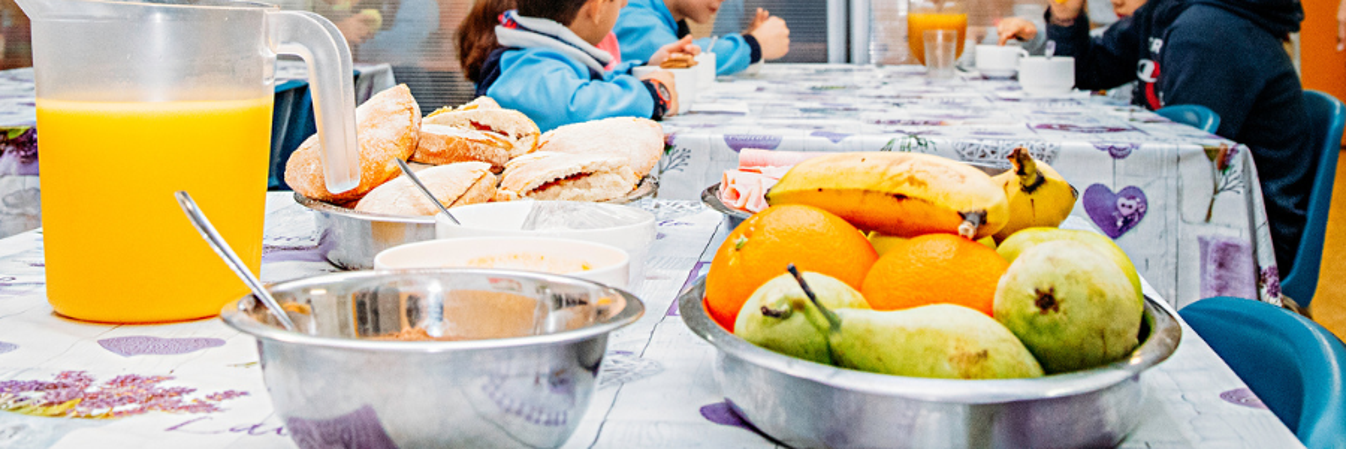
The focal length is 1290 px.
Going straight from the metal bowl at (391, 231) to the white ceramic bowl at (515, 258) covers 5 inches.
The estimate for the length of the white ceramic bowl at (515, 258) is 6 inches.
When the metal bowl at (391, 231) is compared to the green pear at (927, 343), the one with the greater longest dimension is the metal bowl.
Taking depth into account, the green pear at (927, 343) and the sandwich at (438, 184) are 20 inches apart.
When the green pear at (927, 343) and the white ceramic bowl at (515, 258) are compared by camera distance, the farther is the white ceramic bowl.
